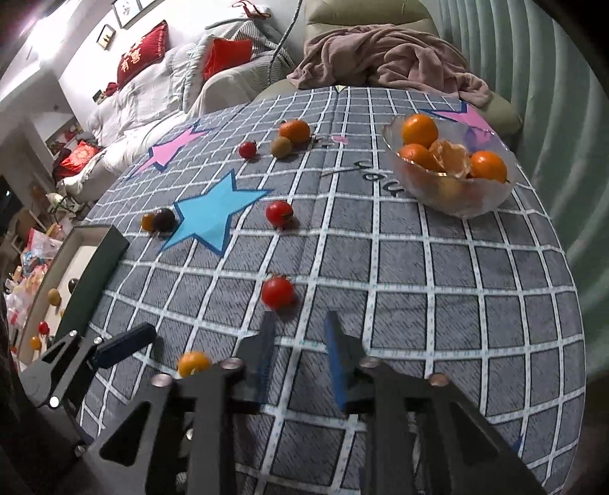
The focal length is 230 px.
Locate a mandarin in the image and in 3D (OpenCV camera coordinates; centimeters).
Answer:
(294, 131), at (-0.6, -15.4, 24.9)

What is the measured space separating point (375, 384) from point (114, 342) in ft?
0.526

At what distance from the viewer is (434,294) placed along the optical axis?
13.1 centimetres

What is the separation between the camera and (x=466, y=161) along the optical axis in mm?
127

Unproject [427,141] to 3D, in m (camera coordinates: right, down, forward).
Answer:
(0.114, -0.106, 0.165)

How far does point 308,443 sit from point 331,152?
26.7cm

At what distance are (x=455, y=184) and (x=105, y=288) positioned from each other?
13.69 inches

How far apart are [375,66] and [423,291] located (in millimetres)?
838

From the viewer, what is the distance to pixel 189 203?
0.822 feet

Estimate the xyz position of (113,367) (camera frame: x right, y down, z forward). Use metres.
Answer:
(-0.167, 0.096, 0.144)

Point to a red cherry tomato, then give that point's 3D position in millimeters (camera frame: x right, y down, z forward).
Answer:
(278, 292), at (-13, 20, 143)

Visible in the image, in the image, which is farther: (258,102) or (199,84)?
(199,84)

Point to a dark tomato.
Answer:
(165, 219)

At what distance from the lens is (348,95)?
36.5 cm

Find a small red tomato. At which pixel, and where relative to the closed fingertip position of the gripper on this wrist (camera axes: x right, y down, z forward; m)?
(247, 149), offset (-0.066, -0.177, 0.138)

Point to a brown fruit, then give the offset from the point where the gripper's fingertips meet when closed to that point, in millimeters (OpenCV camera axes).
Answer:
[282, 147], offset (-21, -167, 118)

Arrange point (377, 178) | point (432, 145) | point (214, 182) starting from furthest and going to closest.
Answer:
1. point (214, 182)
2. point (377, 178)
3. point (432, 145)

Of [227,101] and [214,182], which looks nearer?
[214,182]

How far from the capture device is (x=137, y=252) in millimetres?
222

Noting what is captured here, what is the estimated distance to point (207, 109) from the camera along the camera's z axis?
755mm

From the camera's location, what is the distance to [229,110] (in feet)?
1.529

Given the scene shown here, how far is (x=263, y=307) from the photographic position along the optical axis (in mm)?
153
